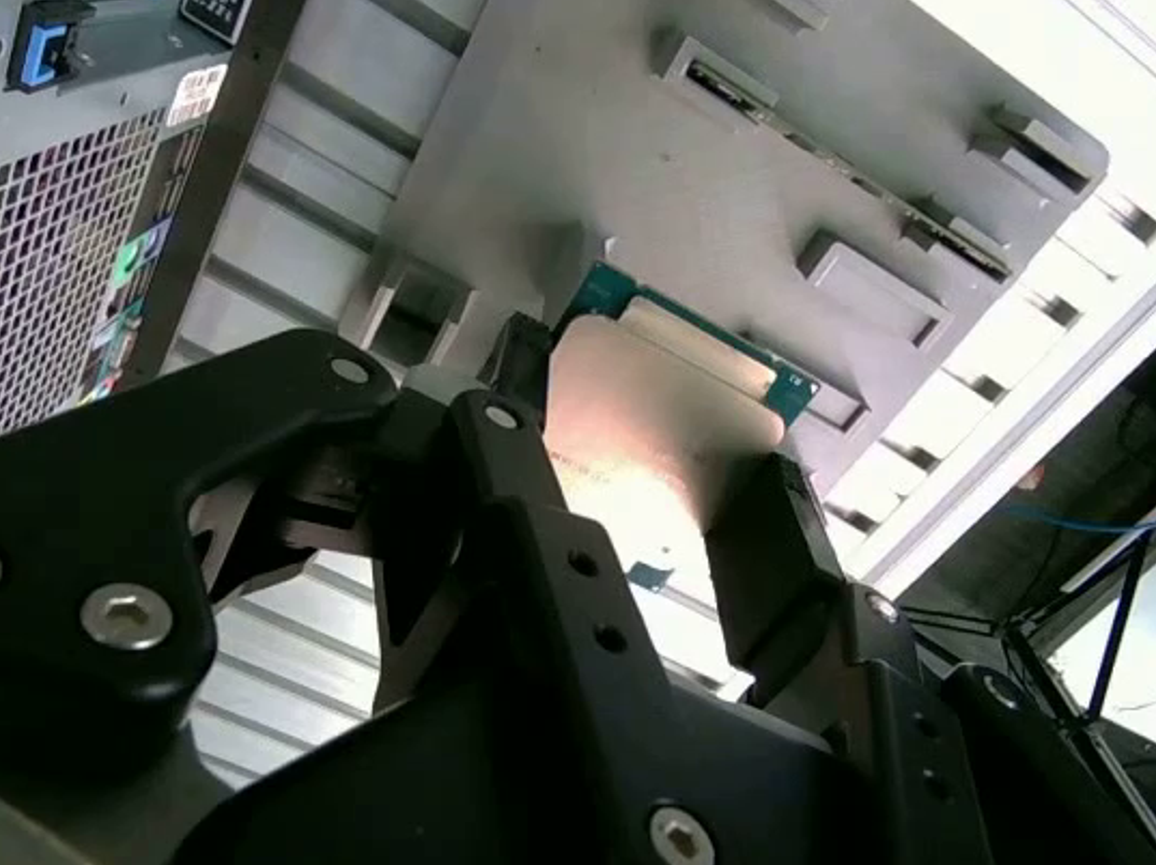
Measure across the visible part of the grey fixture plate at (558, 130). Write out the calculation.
Physical span ≈ 20.6 cm
Edges: (444, 100), (995, 284)
Span in the image = sqrt((995 - 444)^2 + (284 - 100)^2) = 581 px
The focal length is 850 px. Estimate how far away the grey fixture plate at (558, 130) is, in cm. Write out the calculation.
Depth = focal length * physical span / span in the image = 850 * 20.6 / 581 = 30.1 cm
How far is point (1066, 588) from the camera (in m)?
1.151
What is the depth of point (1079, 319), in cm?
34.0
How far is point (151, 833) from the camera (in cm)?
6.3
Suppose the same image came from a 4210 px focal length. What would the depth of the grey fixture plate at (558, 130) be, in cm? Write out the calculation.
Depth = focal length * physical span / span in the image = 4210 * 20.6 / 581 = 149.3 cm
